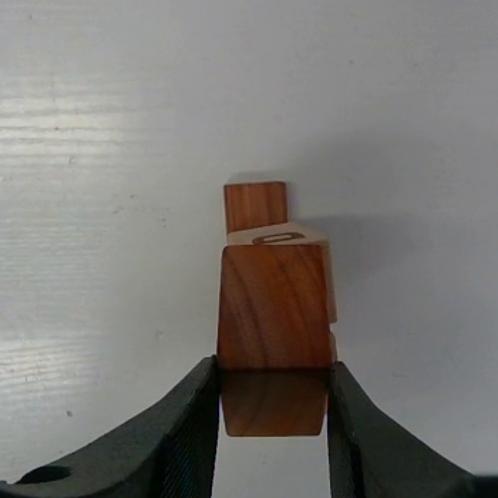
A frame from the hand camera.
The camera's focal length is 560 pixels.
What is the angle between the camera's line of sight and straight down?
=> 10 deg
